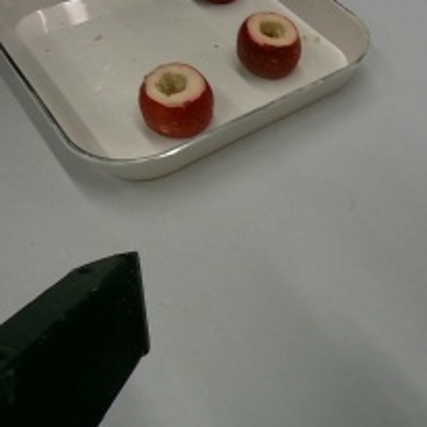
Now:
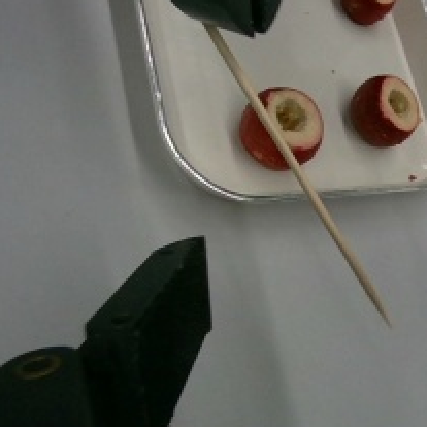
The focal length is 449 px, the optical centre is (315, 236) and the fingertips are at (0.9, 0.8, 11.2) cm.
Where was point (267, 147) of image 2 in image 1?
[163, 115]
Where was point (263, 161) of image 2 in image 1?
[173, 133]
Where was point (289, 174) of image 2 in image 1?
[206, 132]
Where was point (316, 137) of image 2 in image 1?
[201, 87]
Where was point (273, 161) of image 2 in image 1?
[178, 126]
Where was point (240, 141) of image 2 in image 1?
[148, 128]
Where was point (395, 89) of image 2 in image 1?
[262, 22]
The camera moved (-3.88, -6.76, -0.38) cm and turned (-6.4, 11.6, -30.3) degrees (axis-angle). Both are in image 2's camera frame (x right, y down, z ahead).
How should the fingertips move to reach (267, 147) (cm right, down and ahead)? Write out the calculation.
Same point in image 1: (163, 115)
Lens distortion: small
Corrected for the turn = (163, 115) rotated by (6.4, -11.6, 30.3) degrees = (157, -45)
Disparity in y = -45 - 147 = -192 px
Pixels from centre = -45 - 236 = -281 px
Depth = (focal length * move down - pixels from centre * move ahead) / disparity = (449 * (-6.76) - (-281) * (-0.38)) / (-192) = (-3035.24 - 106.78) / (-192) = -3142.02 / (-192) = 16.4 cm
Right of the camera = (x - centre x) * depth / focal length = (267 - 315) * 16.4 / 449 = -1.8 cm
Down from the camera = (y - centre y) * depth / focal length = (147 - 236) * 16.4 / 449 = -3.3 cm
From the fingertips = (right, down, depth) - fingertips = (-1.8, -3.3, 16.4) - (0.9, 0.8, 11.2) = (-2.7, -4.1, 5.2) cm
Between the fingers? no
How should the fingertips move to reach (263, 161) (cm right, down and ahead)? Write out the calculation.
Same point in image 1: (173, 133)
Lens distortion: small
Corrected for the turn = (173, 133) rotated by (6.4, -11.6, 30.3) degrees = (158, -20)
Disparity in y = -20 - 161 = -181 px
Pixels from centre = -20 - 236 = -256 px
Depth = (focal length * move down - pixels from centre * move ahead) / disparity = (449 * (-6.76) - (-256) * (-0.38)) / (-181) = (-3035.24 - 97.28) / (-181) = -3132.52 / (-181) = 17.3 cm
Right of the camera = (x - centre x) * depth / focal length = (263 - 315) * 17.3 / 449 = -2.0 cm
Down from the camera = (y - centre y) * depth / focal length = (161 - 236) * 17.3 / 449 = -2.9 cm
From the fingertips = (right, down, depth) - fingertips = (-2.0, -2.9, 17.3) - (0.9, 0.8, 11.2) = (-2.9, -3.7, 6.1) cm
Between the fingers? no
